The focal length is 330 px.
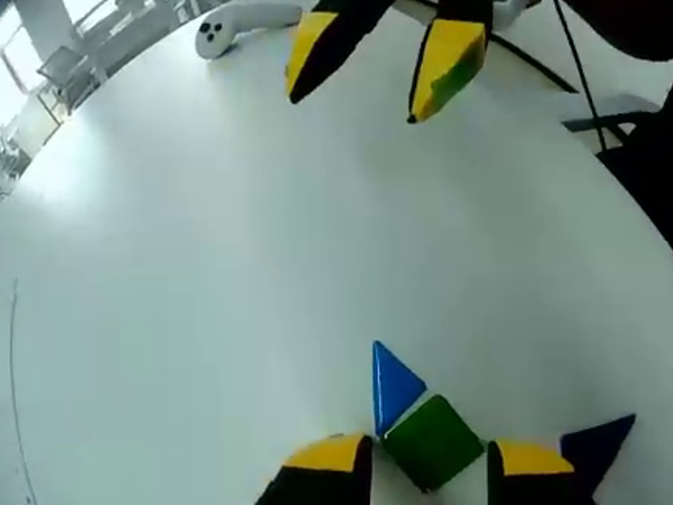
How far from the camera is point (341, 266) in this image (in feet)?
0.523

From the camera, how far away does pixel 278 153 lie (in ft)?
0.687

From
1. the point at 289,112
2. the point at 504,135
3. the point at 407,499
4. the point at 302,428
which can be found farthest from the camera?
the point at 289,112

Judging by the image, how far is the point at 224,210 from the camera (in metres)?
0.197

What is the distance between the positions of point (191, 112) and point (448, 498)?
345 millimetres

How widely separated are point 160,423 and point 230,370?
0.192ft

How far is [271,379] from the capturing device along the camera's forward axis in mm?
142

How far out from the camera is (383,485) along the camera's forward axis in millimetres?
109

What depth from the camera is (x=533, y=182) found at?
15.7 cm

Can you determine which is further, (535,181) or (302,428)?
(535,181)

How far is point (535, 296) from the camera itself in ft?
0.424

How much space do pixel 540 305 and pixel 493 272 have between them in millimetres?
27

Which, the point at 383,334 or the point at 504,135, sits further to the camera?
the point at 504,135

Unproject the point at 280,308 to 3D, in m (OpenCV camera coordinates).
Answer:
(-0.028, 0.026, 0.157)

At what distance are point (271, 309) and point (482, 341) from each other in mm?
100

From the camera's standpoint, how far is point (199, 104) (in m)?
0.279

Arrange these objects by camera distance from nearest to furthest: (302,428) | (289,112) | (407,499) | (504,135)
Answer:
1. (407,499)
2. (302,428)
3. (504,135)
4. (289,112)

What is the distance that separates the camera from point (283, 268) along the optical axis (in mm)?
167

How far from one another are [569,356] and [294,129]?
0.703 feet

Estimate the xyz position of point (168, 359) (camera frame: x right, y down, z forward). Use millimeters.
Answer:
(-98, 55, 161)

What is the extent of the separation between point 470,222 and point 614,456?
0.137 meters

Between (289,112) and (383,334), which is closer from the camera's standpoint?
(383,334)

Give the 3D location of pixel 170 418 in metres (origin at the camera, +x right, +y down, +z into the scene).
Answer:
(-0.096, 0.083, 0.145)
